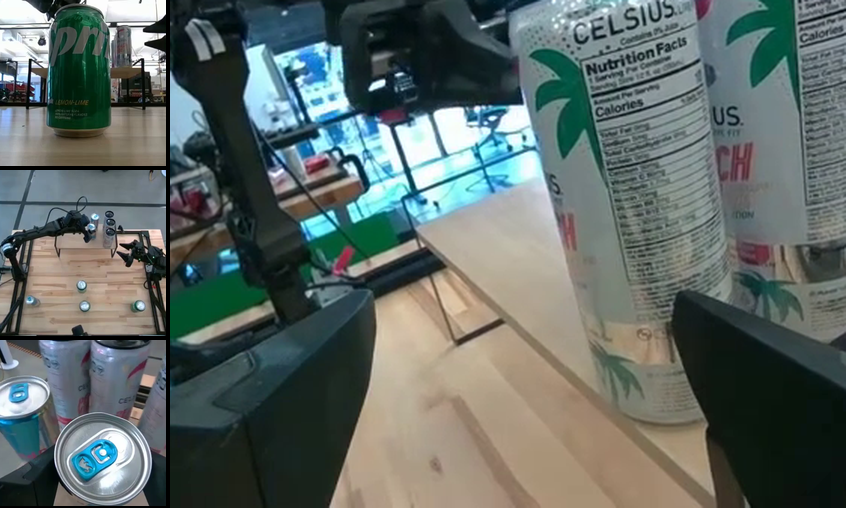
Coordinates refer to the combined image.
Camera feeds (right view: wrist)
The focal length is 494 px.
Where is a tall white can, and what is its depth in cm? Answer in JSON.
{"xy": [644, 191], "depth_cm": 14.6}
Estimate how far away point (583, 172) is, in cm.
15.0
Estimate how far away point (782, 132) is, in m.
0.17
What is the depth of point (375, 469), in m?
0.41
